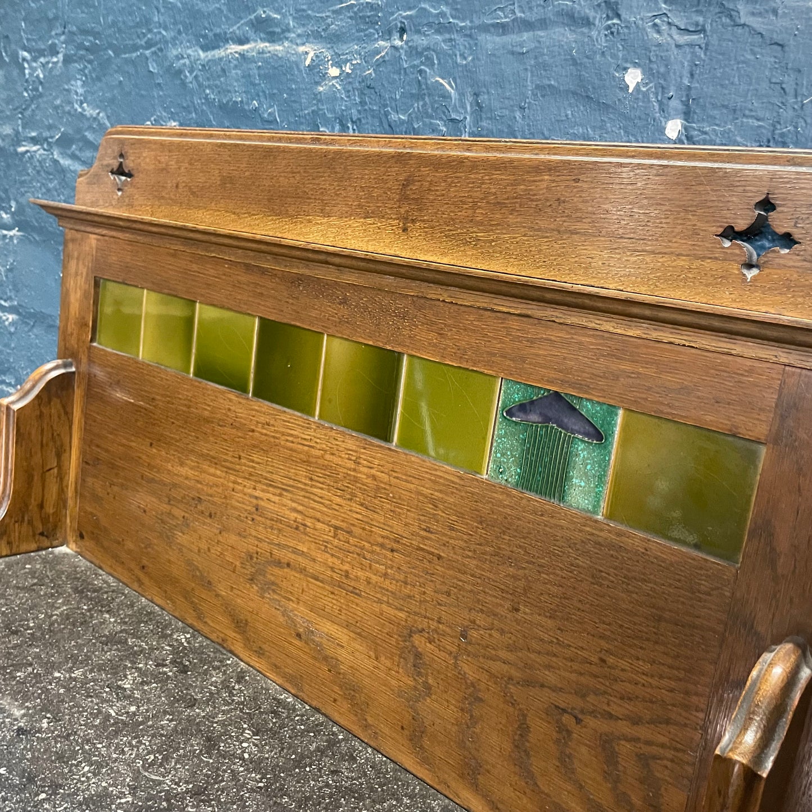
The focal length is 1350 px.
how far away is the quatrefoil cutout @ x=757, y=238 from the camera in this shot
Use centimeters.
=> I'd say 113.7 centimeters.
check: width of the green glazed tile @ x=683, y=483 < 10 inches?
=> yes
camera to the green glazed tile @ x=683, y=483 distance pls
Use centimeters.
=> 111.7 centimeters, roughly.
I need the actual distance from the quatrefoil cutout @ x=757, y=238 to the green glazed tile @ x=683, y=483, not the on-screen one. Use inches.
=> Around 8.6 inches.
